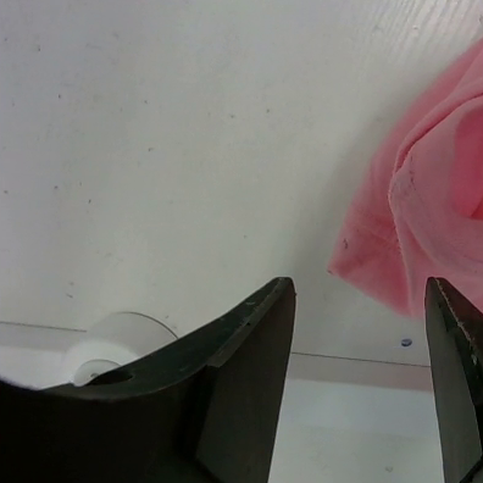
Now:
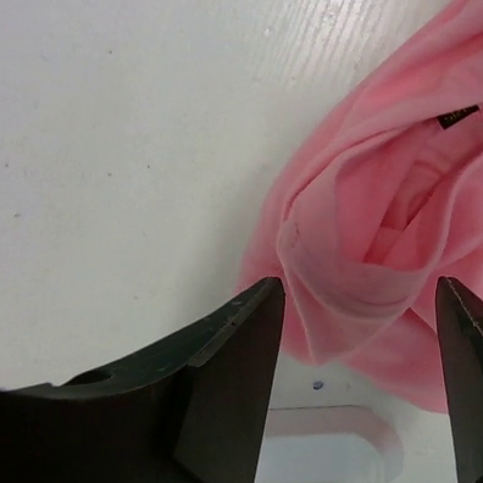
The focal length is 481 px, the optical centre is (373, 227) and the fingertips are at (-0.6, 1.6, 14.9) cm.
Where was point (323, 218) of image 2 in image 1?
[439, 168]
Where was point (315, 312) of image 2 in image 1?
[420, 264]
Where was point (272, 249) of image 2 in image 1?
[383, 197]
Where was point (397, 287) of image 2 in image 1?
out of view
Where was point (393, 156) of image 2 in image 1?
out of view
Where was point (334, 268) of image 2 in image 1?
[444, 221]
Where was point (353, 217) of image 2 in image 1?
[464, 174]
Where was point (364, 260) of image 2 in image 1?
[473, 217]
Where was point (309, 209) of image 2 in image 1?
[425, 158]
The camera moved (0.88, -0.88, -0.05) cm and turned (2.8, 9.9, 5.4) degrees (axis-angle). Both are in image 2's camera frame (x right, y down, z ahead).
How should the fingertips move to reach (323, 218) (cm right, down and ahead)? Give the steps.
Same point in image 1: (439, 168)
Lens distortion: small
Corrected for the turn = (439, 168) rotated by (-2.8, -9.9, -5.4) degrees = (351, 190)
Disparity in x = 351 - 323 = 28 px
Pixels from centre = 351 - 373 = -22 px
Depth = (focal length * move right - pixels from centre * move ahead) / disparity = (481 * 0.88 - (-22) * (-0.05)) / 28 = (423.28 - 1.1) / 28 = 422.18 / 28 = 15.1 cm
Right of the camera = (x - centre x) * depth / focal length = (323 - 373) * 15.1 / 481 = -1.6 cm
Down from the camera = (y - centre y) * depth / focal length = (218 - 227) * 15.1 / 481 = -0.3 cm
From the fingertips = (right, down, depth) - fingertips = (-1.6, -0.3, 15.1) - (-0.6, 1.6, 14.9) = (-1.0, -1.9, 0.2) cm
Between the fingers? no
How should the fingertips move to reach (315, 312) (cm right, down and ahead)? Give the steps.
Same point in image 1: (420, 264)
Lens distortion: small
Corrected for the turn = (420, 264) rotated by (-2.8, -9.9, -5.4) degrees = (341, 287)
Disparity in x = 341 - 315 = 26 px
Pixels from centre = 341 - 373 = -32 px
Depth = (focal length * move right - pixels from centre * move ahead) / disparity = (481 * 0.88 - (-32) * (-0.05)) / 26 = (423.28 - 1.6) / 26 = 421.68 / 26 = 16.2 cm
Right of the camera = (x - centre x) * depth / focal length = (315 - 373) * 16.2 / 481 = -2.0 cm
Down from the camera = (y - centre y) * depth / focal length = (312 - 227) * 16.2 / 481 = 2.9 cm
From the fingertips = (right, down, depth) - fingertips = (-2.0, 2.9, 16.2) - (-0.6, 1.6, 14.9) = (-1.4, 1.3, 1.3) cm
Between the fingers? maybe
